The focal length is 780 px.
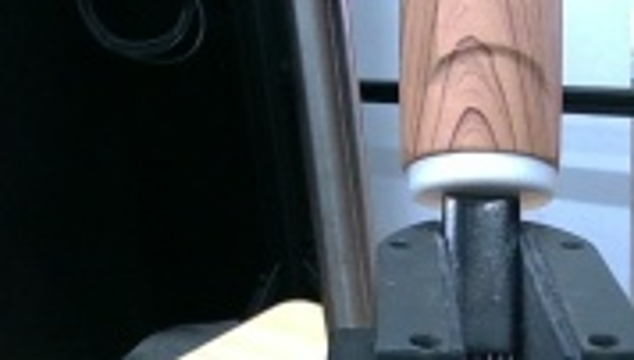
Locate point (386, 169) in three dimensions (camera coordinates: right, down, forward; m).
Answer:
(0.174, -0.025, 1.892)

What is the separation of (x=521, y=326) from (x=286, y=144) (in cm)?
161.0

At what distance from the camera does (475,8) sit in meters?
0.106

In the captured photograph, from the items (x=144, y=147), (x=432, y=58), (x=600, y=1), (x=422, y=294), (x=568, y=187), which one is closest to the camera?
(x=422, y=294)

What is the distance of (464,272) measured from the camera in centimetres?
10.3

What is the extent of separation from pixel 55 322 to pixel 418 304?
171.4 cm

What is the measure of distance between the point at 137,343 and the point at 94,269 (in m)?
0.228

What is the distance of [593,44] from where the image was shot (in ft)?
4.872

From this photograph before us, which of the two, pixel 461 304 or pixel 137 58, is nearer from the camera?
pixel 461 304

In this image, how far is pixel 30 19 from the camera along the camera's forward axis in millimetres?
1547

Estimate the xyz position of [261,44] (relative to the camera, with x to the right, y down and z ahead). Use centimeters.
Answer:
(-10.6, -27.3, 162.6)

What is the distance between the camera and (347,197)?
0.218m

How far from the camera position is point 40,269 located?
163.9 cm

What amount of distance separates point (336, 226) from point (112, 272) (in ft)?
5.293

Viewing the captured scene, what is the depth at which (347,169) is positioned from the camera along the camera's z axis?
216mm

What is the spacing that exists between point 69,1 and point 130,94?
0.218 metres

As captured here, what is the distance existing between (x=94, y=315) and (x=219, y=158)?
0.453m

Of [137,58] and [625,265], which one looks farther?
[137,58]

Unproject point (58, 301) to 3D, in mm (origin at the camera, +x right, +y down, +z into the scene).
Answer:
(-533, 256, 1679)

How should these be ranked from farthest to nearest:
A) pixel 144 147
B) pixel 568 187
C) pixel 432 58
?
pixel 144 147 → pixel 568 187 → pixel 432 58

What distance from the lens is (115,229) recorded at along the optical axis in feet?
5.726

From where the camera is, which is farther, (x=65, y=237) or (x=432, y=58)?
(x=65, y=237)

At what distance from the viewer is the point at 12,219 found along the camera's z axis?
1.584 metres
